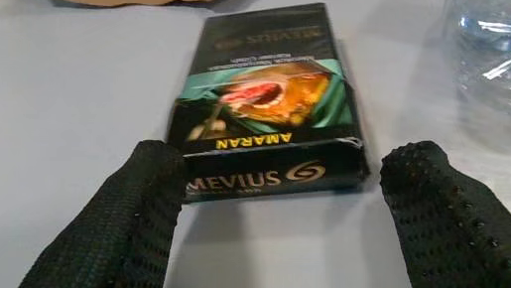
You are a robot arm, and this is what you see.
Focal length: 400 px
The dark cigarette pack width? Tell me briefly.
Best guess: 2.3 in.
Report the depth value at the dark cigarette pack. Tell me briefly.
Roughly 4.7 in from the viewpoint.
